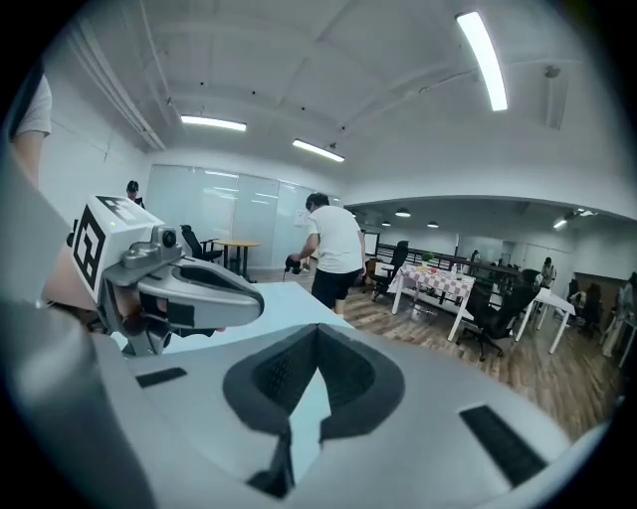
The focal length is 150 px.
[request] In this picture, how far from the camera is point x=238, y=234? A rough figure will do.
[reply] 11 feet.
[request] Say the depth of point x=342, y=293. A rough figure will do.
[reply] 4 feet.
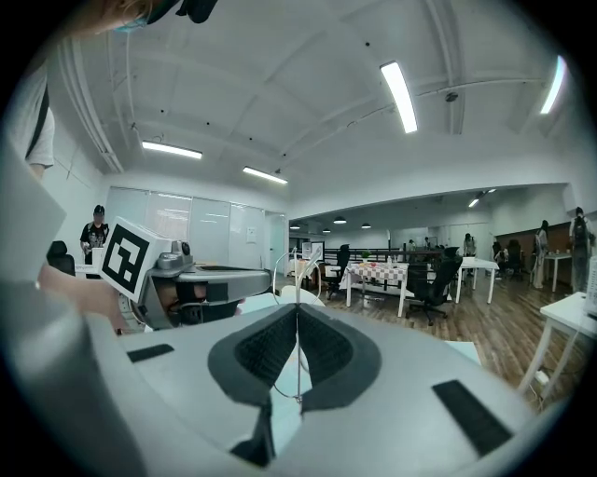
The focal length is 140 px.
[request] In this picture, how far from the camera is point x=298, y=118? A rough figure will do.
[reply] 8 feet.
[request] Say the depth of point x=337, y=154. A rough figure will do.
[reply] 11 feet.
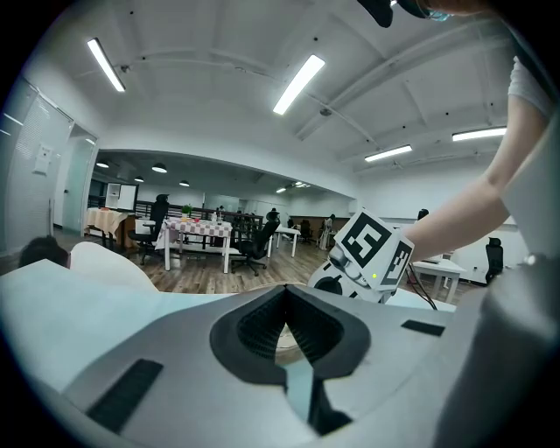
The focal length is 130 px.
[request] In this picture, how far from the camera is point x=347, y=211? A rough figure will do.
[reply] 16 feet.
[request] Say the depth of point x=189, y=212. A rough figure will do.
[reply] 7 feet.
